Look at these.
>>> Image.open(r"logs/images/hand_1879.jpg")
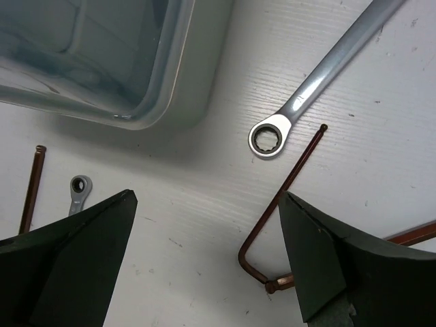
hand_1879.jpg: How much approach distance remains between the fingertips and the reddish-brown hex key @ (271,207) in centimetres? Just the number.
4.1

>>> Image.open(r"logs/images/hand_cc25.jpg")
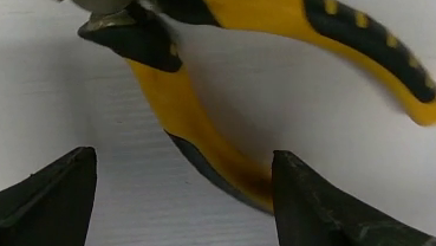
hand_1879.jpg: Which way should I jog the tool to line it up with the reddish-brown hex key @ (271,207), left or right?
right

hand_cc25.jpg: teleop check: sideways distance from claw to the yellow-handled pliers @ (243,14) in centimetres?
1.6 to the right

